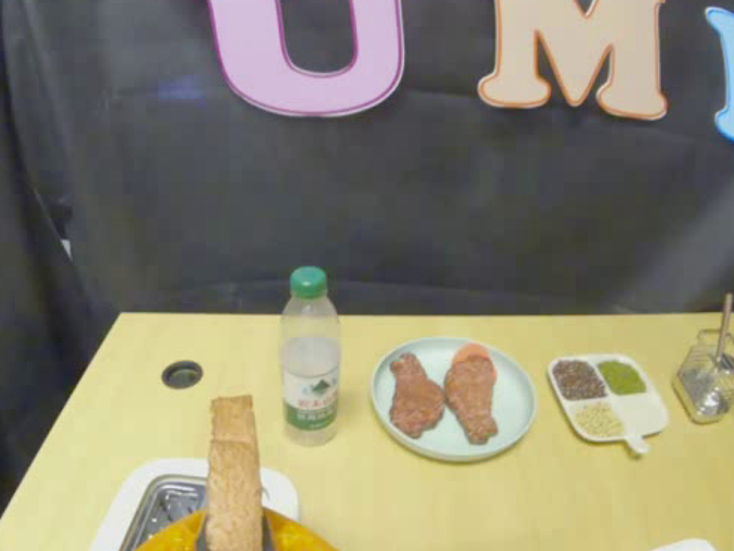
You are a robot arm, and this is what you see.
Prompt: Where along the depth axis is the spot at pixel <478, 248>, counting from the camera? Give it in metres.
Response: Maybe 0.835 metres.

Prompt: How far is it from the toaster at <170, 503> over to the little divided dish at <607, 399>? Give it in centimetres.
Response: 54.1 centimetres

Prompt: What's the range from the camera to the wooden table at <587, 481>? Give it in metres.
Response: About 0.469 metres.

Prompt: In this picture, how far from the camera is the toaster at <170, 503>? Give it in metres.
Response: Somewhere near 0.282 metres.

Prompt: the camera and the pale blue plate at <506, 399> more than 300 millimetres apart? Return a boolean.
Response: True

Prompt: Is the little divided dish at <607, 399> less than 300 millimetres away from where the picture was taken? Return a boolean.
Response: False

